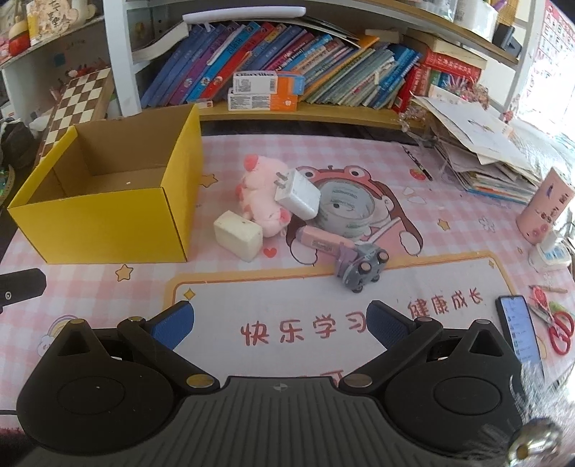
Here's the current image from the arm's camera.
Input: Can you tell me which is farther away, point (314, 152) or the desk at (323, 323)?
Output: Point (314, 152)
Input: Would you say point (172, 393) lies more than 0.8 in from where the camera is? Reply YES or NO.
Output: YES
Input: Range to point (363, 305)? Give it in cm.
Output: 29.0 cm
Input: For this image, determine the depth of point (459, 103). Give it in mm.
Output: 491 mm
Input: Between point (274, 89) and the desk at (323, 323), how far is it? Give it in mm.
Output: 448 mm
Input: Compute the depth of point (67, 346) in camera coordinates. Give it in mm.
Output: 62 mm
